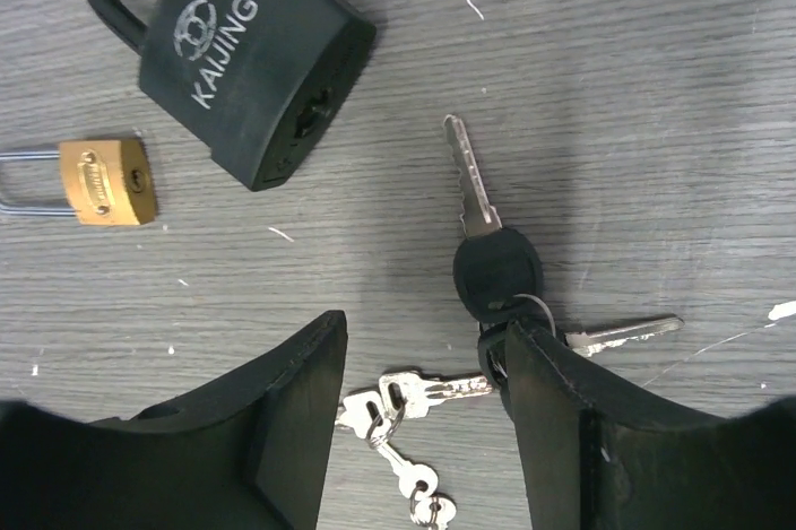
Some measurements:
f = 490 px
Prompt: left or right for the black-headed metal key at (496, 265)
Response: right

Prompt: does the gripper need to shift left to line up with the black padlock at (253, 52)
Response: yep

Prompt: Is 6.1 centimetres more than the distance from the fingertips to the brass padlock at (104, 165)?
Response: nope

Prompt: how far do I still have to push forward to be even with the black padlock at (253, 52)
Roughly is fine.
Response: Approx. 4 centimetres.

